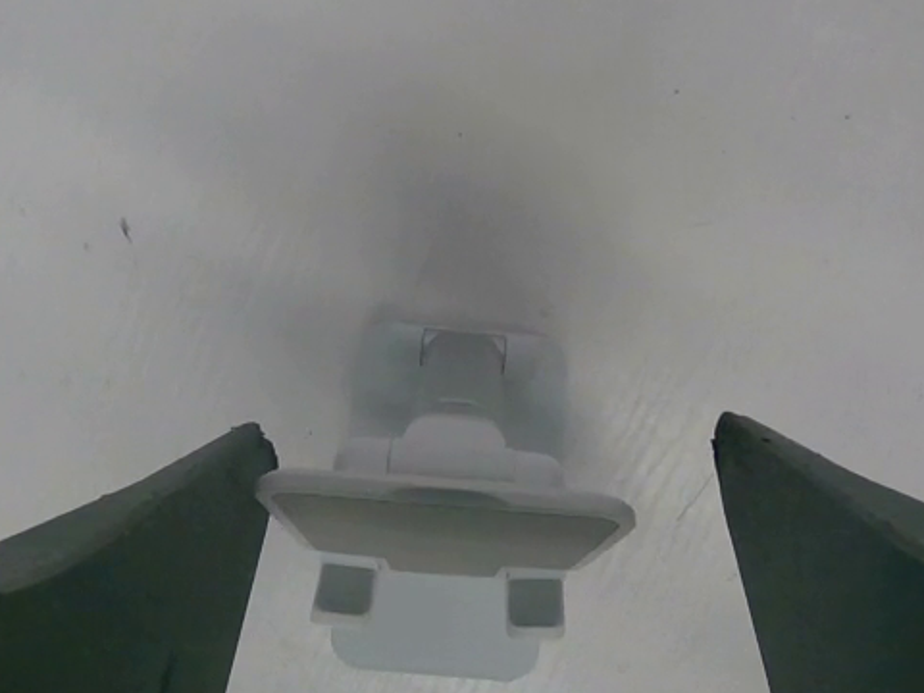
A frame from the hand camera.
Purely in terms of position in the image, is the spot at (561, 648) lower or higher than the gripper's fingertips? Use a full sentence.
The spot at (561, 648) is lower in the image.
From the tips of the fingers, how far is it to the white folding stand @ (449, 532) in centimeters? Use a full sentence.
Measured at the fingertips, my distance to the white folding stand is 2.1 cm.
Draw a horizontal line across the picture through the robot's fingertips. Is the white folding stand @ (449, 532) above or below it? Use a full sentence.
In the picture, the white folding stand @ (449, 532) is below the robot's fingertips.
